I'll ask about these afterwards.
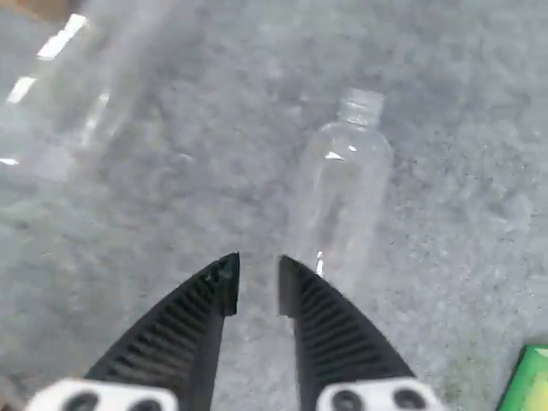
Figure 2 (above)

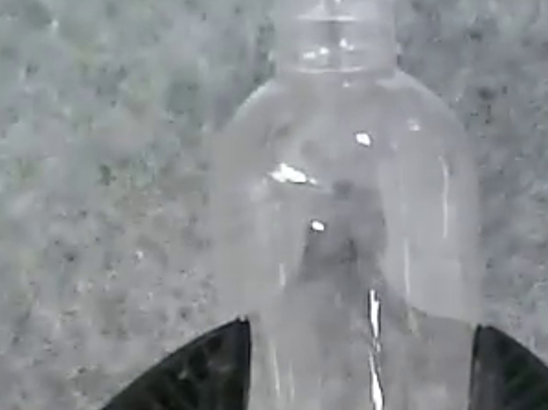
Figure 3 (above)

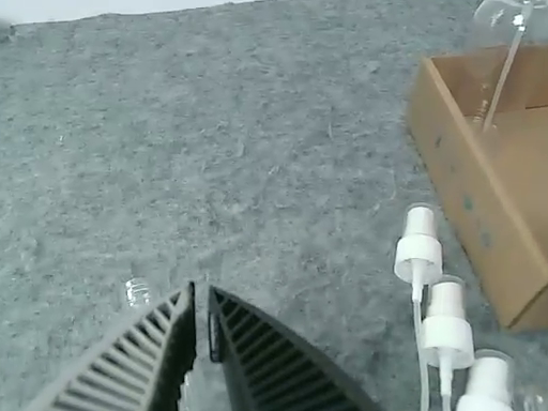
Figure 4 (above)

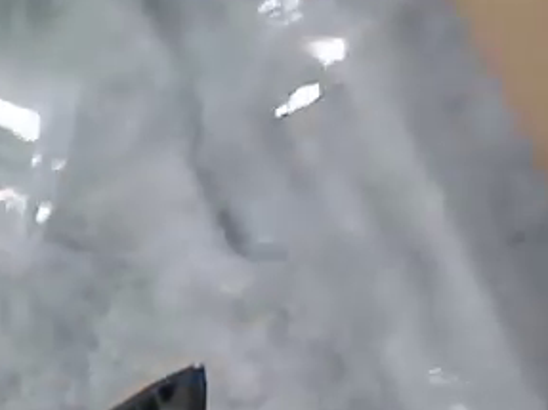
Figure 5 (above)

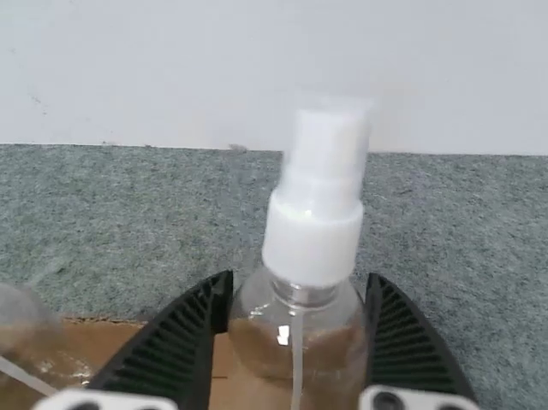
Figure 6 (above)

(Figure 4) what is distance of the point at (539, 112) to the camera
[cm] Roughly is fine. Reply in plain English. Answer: In camera coordinates, the point at (539, 112) has a depth of 37 centimetres.
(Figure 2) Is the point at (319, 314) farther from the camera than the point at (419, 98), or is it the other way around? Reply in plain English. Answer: Seen from the camera, of the point at (319, 314) and the point at (419, 98) the further one is the point at (419, 98).
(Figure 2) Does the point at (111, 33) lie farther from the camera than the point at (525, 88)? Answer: no
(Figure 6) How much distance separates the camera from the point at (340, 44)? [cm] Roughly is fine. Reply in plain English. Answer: The distance between the camera and the point at (340, 44) comes out to 29 centimetres.
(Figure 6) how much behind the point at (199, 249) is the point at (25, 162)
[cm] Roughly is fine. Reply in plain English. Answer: The camera's distance to the point at (25, 162) is greater than its distance to the point at (199, 249) by 6 centimetres.
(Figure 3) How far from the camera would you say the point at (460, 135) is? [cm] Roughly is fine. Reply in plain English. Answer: Relative to the camera, the point at (460, 135) sits at a depth of 14 centimetres.
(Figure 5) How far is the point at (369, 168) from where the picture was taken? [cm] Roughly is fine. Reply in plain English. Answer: From where the picture was taken, the point at (369, 168) is about 21 centimetres away.
